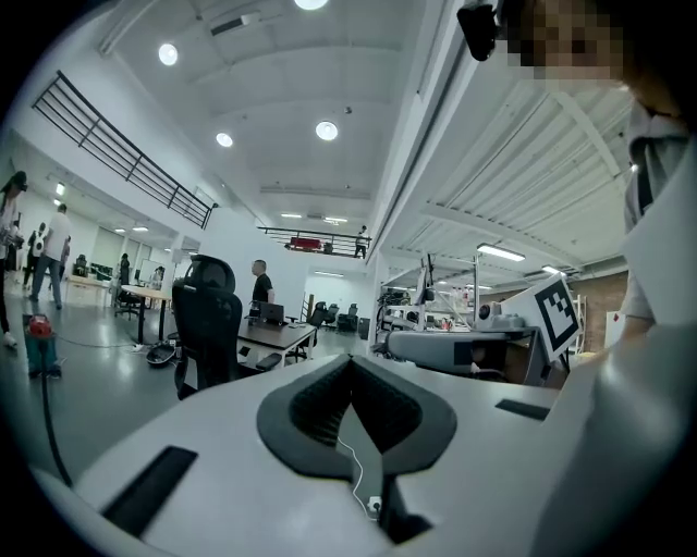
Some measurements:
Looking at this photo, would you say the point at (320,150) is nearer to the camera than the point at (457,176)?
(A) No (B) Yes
A

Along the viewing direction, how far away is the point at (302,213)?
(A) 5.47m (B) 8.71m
B

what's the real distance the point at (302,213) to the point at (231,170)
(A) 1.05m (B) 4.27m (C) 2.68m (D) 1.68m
B

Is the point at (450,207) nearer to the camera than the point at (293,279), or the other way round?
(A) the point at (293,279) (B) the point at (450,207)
B

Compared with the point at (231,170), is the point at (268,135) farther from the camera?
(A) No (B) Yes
A

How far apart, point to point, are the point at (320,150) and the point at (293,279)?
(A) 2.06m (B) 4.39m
B

